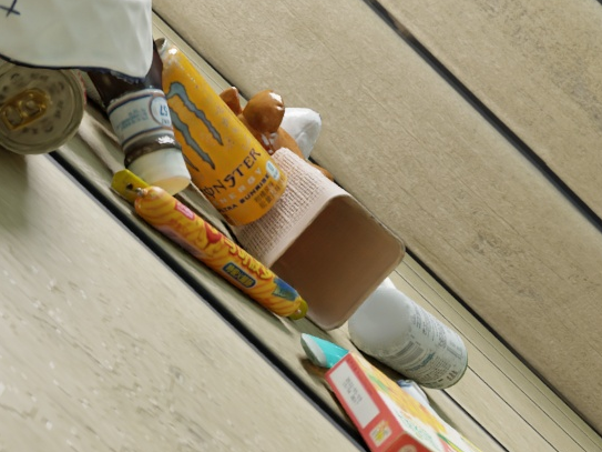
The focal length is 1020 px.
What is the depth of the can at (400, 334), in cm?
87.8
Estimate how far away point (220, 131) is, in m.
0.727
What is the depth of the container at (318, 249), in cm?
79.6
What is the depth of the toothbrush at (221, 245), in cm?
65.8
